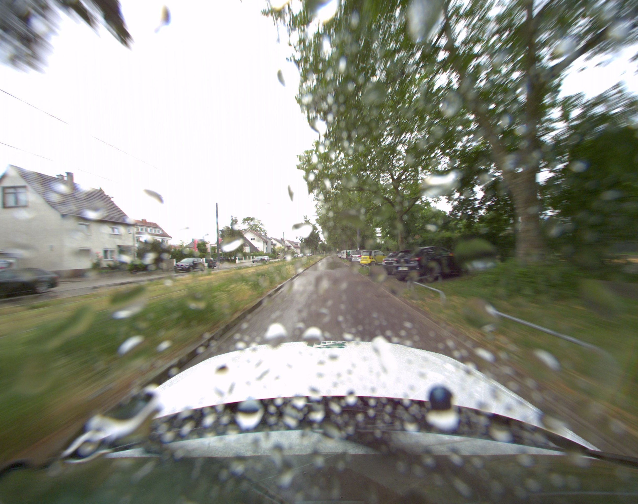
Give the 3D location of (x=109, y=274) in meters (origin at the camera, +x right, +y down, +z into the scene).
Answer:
(-21.92, 2.44, 24.42)

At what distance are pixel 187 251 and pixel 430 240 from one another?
3272 centimetres

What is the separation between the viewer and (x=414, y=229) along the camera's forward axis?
1058 inches

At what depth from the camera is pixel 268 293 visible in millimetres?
8305

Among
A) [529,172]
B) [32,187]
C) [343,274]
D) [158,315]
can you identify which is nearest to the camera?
[158,315]

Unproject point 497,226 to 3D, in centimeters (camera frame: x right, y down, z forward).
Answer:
(968, -133, 1326)

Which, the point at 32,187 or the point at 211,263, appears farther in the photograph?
the point at 211,263

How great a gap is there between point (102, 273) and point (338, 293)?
29687 mm

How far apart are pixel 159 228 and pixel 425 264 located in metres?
73.3

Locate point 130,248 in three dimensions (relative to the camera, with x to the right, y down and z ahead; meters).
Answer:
(-24.56, -0.21, 30.36)

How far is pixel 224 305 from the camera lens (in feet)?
18.5

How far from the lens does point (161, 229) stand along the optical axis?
6563 centimetres

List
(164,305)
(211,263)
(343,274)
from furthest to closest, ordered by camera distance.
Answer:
(211,263) → (343,274) → (164,305)

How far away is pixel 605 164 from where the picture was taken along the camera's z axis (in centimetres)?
793

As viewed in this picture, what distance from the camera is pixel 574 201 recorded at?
338 inches

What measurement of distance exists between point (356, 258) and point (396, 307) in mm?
21394

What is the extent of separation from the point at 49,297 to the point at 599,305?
17.2m

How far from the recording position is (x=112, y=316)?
13.5 feet

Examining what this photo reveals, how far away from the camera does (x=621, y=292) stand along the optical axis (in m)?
6.03

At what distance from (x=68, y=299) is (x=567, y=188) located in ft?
66.1

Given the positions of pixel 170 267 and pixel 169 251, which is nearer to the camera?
pixel 169 251

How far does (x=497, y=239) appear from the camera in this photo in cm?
1368

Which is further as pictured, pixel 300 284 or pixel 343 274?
pixel 343 274
